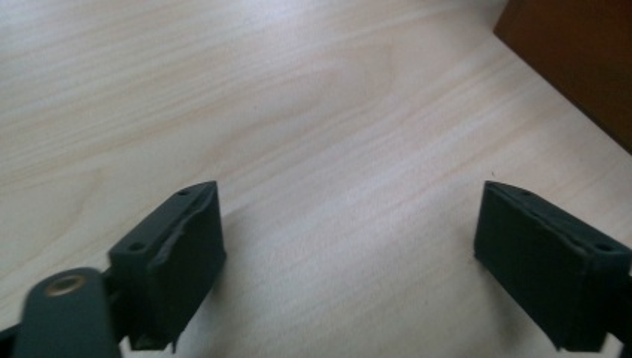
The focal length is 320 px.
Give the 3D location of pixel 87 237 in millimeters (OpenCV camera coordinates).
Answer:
(-74, 19, 105)

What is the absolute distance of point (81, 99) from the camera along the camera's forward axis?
0.431 ft

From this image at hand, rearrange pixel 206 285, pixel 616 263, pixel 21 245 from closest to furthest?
pixel 616 263 < pixel 206 285 < pixel 21 245

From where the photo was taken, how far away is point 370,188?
113 mm

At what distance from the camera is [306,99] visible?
13.1 centimetres

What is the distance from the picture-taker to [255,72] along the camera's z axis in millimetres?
138

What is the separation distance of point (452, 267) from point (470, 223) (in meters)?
0.017

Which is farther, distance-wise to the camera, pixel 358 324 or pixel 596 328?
pixel 358 324

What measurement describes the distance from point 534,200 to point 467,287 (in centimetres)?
3.6

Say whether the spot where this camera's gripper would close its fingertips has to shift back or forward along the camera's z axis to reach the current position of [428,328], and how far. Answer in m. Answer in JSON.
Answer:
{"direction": "back", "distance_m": 0.019}

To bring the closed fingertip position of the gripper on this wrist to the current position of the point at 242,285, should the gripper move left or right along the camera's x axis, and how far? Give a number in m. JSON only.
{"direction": "left", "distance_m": 0.033}

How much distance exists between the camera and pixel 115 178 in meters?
0.116

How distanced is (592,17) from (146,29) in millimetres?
179

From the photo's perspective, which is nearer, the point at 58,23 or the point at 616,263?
the point at 616,263

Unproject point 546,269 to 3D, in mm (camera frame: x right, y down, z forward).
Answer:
(48, 19, 67)

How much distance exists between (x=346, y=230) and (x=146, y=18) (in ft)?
0.453

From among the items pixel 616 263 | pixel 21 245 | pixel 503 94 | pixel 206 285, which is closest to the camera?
pixel 616 263

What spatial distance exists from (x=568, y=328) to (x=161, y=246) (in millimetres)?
80

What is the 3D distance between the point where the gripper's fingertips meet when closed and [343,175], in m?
0.008

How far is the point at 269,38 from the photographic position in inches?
5.77

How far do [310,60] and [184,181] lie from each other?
2.90 inches

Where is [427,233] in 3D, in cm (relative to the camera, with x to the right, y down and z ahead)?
(3.7, 1.8, 10.6)

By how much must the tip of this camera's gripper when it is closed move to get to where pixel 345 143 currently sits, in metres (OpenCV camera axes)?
(0.001, -0.020, 0.009)

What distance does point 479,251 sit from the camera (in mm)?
99

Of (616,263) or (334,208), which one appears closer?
(616,263)

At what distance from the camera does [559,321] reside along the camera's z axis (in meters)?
0.064

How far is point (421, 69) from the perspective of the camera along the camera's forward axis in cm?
13.8
